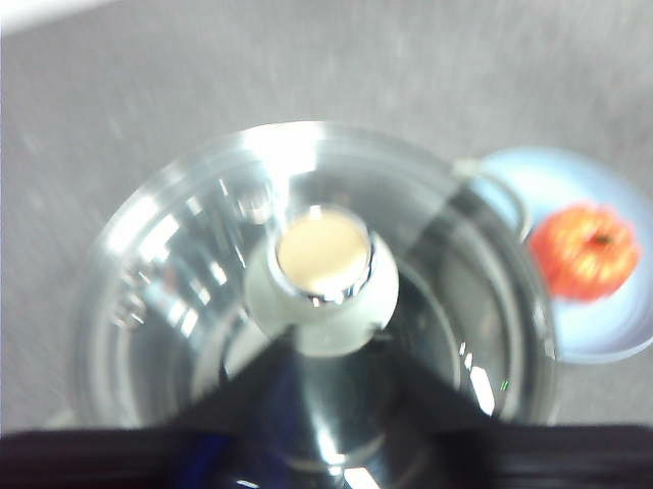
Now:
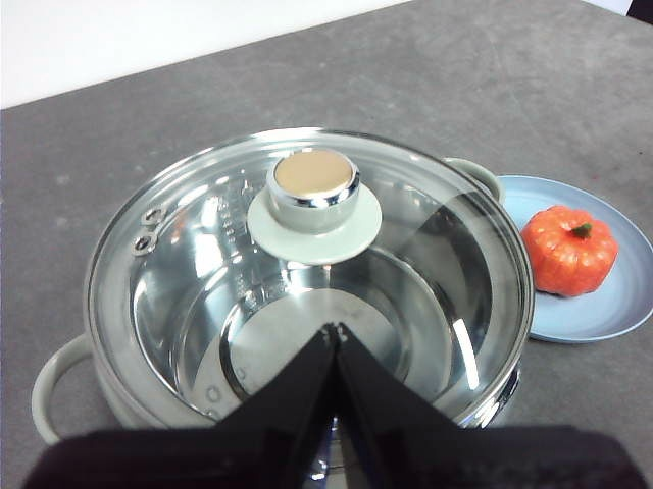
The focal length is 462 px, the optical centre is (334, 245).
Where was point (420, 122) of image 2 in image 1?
[432, 73]
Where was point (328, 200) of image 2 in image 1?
[343, 292]
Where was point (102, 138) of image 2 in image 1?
[72, 90]
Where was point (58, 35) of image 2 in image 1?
out of view
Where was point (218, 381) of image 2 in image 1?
hidden
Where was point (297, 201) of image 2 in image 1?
[306, 296]
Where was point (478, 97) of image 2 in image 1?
[498, 39]
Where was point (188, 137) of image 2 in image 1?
[169, 90]
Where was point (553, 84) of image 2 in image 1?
[583, 23]
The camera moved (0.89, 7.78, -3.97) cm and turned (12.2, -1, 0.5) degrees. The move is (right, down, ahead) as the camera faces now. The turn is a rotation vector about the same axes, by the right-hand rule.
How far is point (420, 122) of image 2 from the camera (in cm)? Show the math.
Match in image 1: (432, 73)
Lens distortion: small
With the camera's turn undone = (432, 73) rotated by (-12.2, 1, -0.5) degrees = (434, 177)
Shift in y = 177 - 122 = 55 px
Pixels from centre = 177 - 245 = -68 px
Depth = (focal length · move down - pixels from centre · move ahead) / shift = (462 · 7.78 - (-68) · (-3.97)) / 55 = (3594.36 - 269.96) / 55 = 3324.4 / 55 = 60.4 cm
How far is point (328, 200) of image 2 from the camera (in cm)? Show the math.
Match in image 1: (343, 292)
Lens distortion: small
With the camera's turn undone = (343, 292) rotated by (-12.2, 1, -0.5) degrees = (353, 395)
Shift in y = 395 - 200 = 195 px
Pixels from centre = 395 - 245 = 150 px
Depth = (focal length · move down - pixels from centre · move ahead) / shift = (462 · 7.78 - 150 · (-3.97)) / 195 = (3594.36 - (-595.5)) / 195 = 4189.86 / 195 = 21.5 cm
